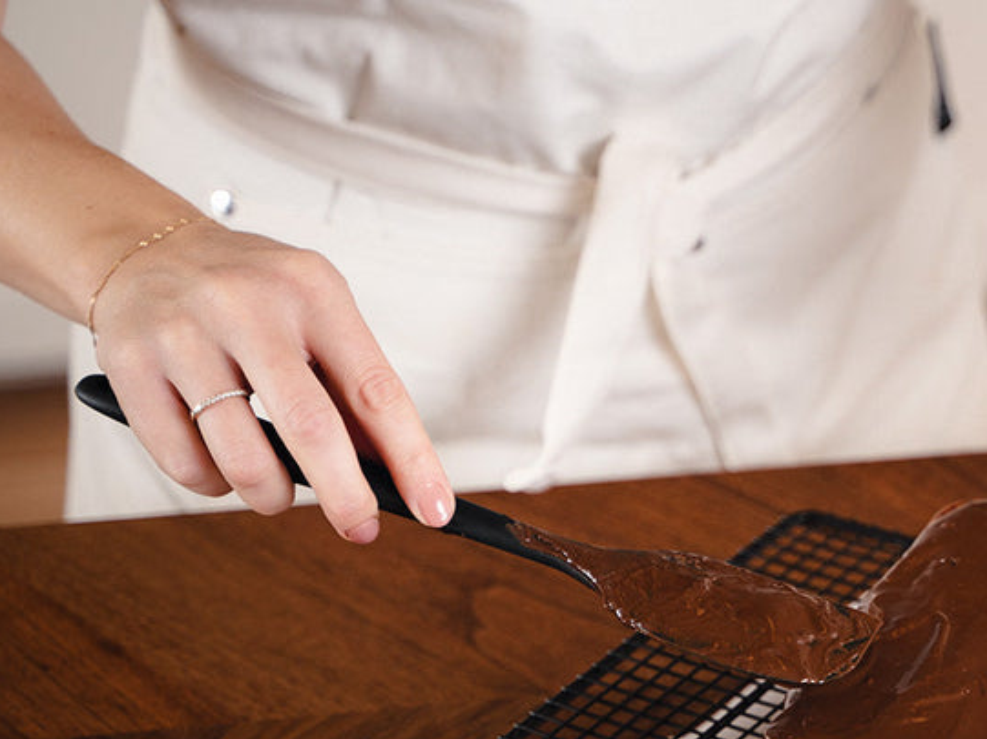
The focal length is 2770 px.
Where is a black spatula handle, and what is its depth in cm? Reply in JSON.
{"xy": [378, 482], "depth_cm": 94.0}
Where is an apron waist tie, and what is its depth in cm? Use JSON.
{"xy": [602, 292], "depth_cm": 123.9}
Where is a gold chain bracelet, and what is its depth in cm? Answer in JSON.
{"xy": [130, 254], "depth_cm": 95.4}
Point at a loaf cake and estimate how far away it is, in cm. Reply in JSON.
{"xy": [973, 730], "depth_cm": 96.0}
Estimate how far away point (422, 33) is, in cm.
121.2
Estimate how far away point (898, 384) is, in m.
1.410
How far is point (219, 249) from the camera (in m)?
0.941
